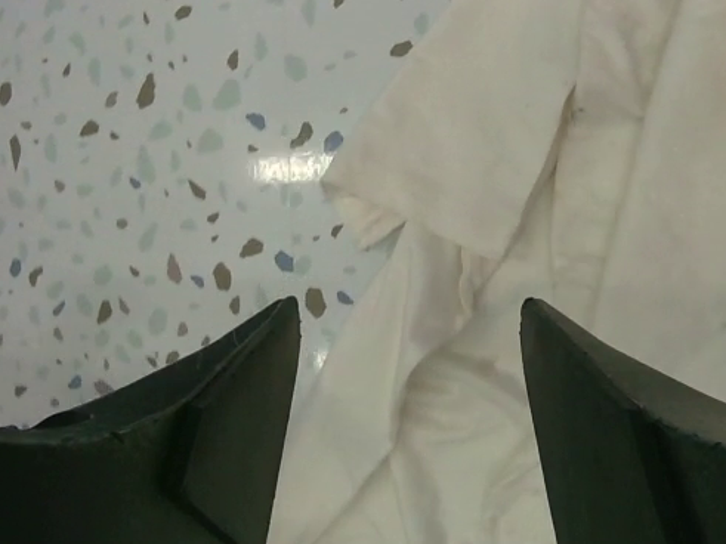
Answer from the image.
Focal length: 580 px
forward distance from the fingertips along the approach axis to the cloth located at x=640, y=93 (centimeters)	16.2
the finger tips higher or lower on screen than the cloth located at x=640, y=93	lower
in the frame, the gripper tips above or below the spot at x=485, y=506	above
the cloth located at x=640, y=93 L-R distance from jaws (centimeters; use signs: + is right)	11.5
